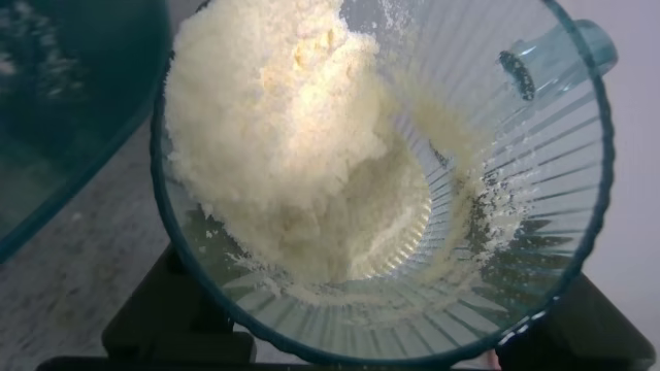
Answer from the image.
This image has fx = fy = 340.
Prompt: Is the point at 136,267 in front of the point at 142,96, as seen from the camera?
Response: No

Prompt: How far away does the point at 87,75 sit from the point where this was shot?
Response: 16.7 centimeters

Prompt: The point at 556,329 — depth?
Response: 7.1 centimeters

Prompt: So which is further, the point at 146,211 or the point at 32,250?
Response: The point at 146,211

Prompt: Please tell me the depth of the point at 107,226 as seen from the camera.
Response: 20.0 centimeters

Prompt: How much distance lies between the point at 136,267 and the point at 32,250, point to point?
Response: 5.5 centimeters

